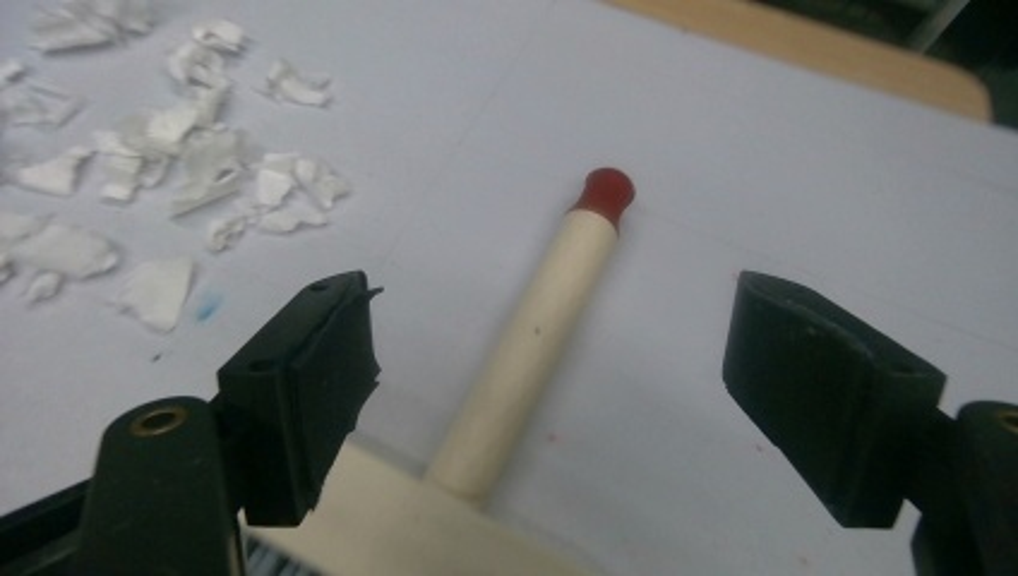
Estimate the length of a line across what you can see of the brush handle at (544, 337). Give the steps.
Actual span ≈ 2.3 cm
Endpoints: (509, 320), (565, 348)
Span in the image = √((565 - 509)² + (348 - 320)²) = 63 px
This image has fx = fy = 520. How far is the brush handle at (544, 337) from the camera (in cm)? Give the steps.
Distance = focal length · actual span / span in the image = 520 · 2.3 / 63 = 19.0 cm
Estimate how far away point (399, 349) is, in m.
0.187
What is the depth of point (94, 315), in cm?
18.0
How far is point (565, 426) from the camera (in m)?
0.178
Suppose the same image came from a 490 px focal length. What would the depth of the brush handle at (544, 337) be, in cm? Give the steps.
Distance = focal length · actual span / span in the image = 490 · 2.3 / 63 = 17.9 cm
